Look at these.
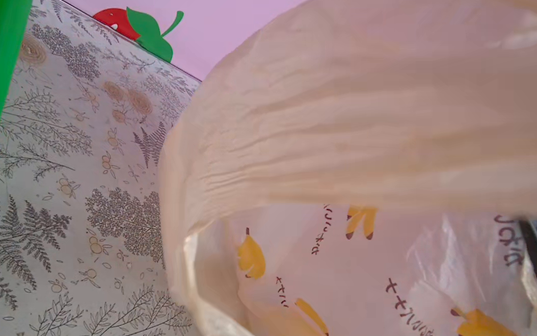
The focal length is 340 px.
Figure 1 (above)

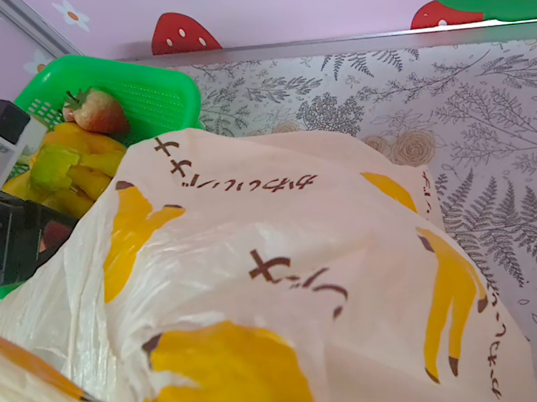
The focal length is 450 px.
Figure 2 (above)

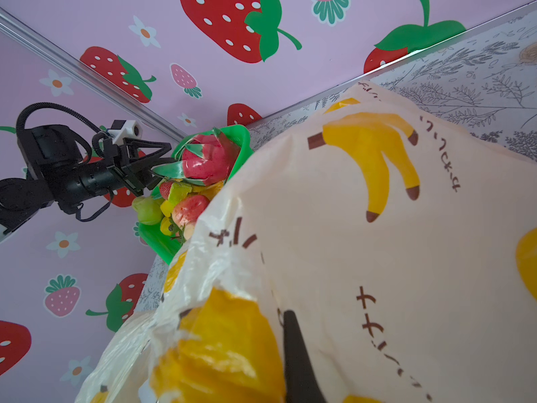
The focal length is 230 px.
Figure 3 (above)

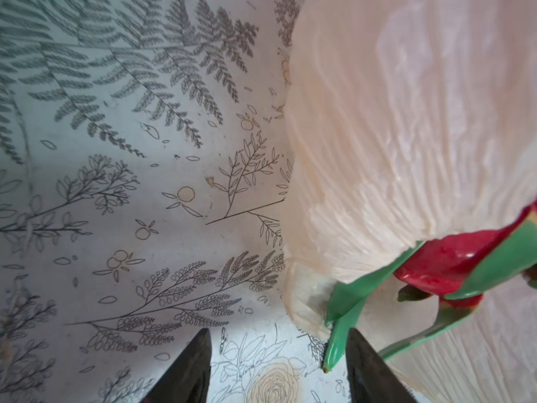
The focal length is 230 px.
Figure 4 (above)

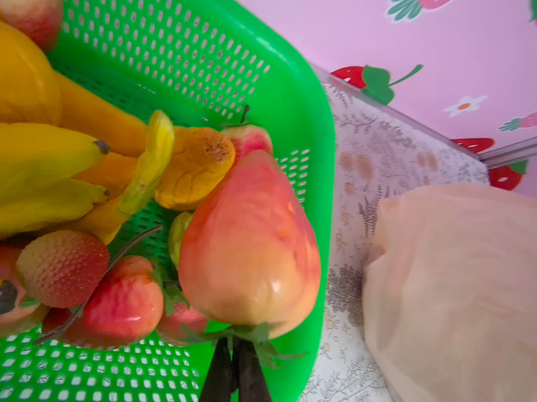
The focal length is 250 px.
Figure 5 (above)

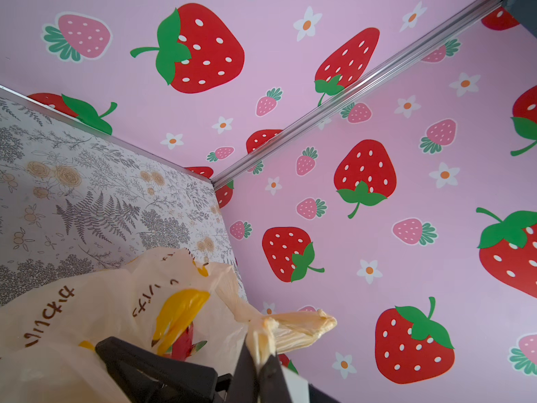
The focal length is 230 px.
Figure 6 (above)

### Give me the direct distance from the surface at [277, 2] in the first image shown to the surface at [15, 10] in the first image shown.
462 millimeters

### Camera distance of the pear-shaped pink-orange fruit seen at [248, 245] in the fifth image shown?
77 millimeters

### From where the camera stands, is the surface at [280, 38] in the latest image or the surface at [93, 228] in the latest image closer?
the surface at [93, 228] in the latest image

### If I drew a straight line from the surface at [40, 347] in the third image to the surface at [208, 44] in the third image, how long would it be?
778 millimeters

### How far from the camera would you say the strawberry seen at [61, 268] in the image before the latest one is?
106 millimeters

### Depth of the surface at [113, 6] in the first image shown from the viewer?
501 millimeters

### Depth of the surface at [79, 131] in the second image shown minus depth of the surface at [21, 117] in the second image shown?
162 millimeters

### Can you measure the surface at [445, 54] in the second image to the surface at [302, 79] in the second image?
162 millimeters

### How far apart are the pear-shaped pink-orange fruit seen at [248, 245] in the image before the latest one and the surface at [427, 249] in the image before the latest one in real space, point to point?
222 millimeters

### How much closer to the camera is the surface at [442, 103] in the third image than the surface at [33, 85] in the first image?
56 millimeters

